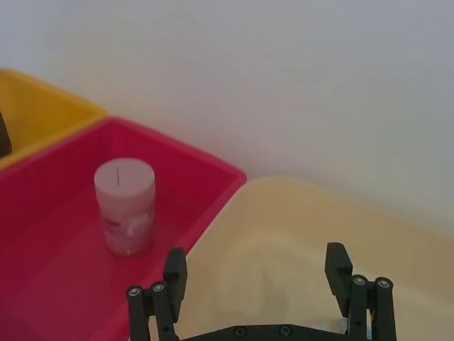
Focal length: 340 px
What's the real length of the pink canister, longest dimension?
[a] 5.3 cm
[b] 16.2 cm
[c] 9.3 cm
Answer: c
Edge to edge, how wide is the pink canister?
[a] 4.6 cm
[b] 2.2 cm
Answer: a
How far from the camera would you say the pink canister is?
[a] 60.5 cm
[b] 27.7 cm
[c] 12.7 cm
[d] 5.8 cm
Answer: b
